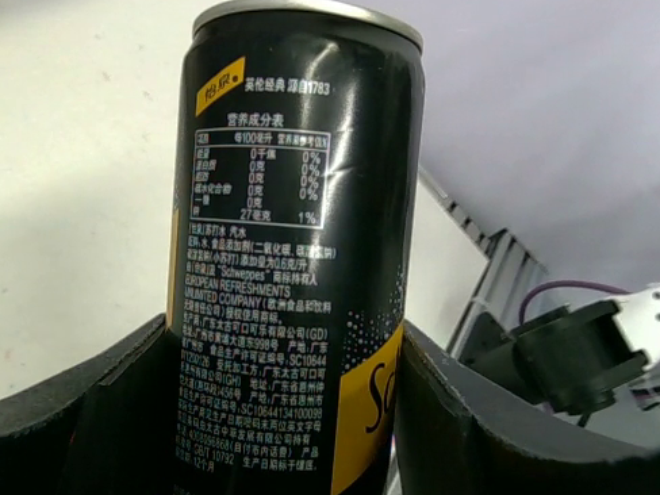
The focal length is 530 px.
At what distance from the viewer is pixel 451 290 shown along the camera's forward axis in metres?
0.61

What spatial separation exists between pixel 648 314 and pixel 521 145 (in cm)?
31.8

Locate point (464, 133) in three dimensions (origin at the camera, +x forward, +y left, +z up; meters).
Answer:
(0.722, -0.180, 0.153)

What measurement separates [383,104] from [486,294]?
58.1cm

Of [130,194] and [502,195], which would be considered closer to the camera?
[130,194]

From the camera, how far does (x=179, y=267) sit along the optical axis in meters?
0.11

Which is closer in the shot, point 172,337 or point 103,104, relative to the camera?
point 172,337

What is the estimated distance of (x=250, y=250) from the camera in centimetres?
10.1

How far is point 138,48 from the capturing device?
492 millimetres

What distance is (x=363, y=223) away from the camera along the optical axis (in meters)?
0.11

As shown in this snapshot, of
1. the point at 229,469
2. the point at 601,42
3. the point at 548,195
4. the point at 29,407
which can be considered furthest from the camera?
the point at 548,195

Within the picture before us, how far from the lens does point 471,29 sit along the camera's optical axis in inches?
25.87

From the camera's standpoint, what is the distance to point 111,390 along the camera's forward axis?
9.1 cm

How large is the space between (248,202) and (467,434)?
5.6cm

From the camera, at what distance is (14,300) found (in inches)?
12.35

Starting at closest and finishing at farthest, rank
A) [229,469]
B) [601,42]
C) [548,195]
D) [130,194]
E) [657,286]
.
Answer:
[229,469], [130,194], [657,286], [601,42], [548,195]

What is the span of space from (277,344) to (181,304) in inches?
0.92

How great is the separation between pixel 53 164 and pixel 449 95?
0.51m

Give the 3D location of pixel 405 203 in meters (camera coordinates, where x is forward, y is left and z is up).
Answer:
(0.115, -0.016, 0.009)

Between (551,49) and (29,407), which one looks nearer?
(29,407)

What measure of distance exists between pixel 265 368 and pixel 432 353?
3.6cm

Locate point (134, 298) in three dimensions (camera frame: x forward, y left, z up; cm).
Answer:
(36.5, 13.7, -3.6)

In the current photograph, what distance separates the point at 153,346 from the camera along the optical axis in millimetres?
115
